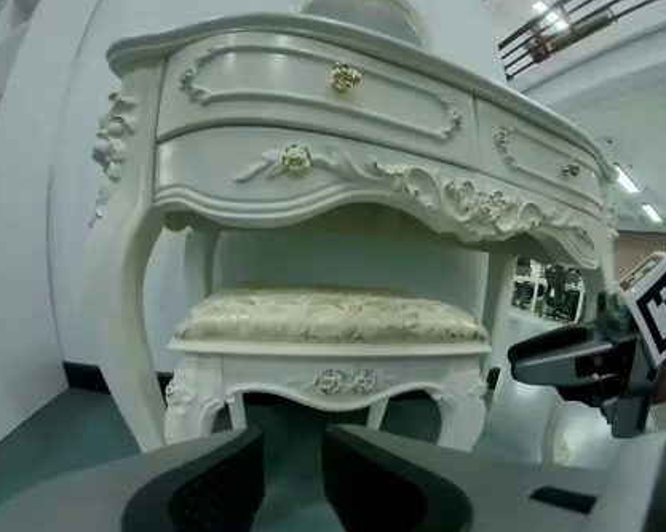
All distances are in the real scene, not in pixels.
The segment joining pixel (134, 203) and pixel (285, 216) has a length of 7.7 inches.
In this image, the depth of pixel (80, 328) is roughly 22.0 inches.
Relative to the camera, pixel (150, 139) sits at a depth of 9.7 inches.
